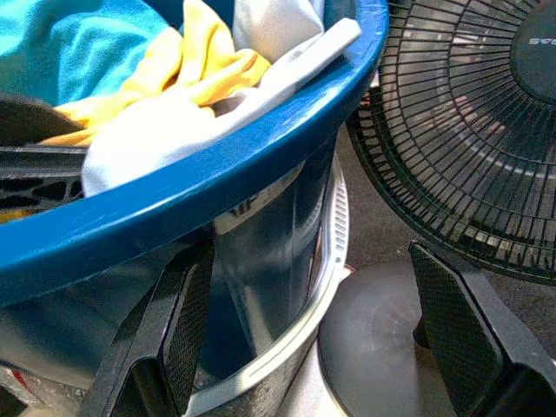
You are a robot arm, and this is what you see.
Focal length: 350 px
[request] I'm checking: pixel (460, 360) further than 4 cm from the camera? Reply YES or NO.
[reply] YES.
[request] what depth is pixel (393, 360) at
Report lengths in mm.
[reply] 520 mm.
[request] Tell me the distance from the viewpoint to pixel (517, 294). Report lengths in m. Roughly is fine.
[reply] 0.58 m.
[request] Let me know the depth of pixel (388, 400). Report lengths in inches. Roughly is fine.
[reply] 19 in.
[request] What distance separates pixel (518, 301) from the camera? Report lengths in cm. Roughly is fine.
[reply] 58 cm.
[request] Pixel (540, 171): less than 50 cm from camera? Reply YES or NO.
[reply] YES.
